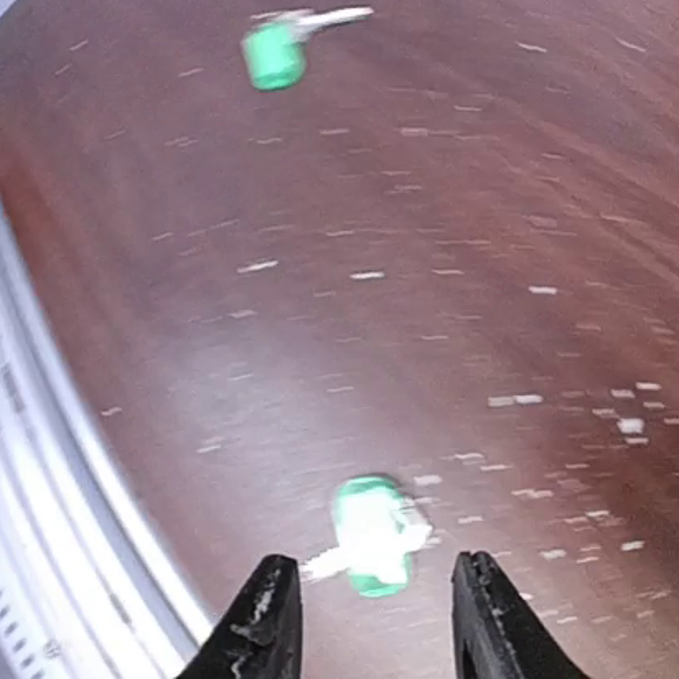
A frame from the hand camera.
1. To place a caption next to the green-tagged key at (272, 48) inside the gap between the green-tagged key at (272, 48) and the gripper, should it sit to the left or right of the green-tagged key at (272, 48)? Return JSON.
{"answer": "right"}
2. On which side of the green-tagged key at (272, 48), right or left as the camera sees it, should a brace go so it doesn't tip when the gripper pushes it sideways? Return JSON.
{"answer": "left"}
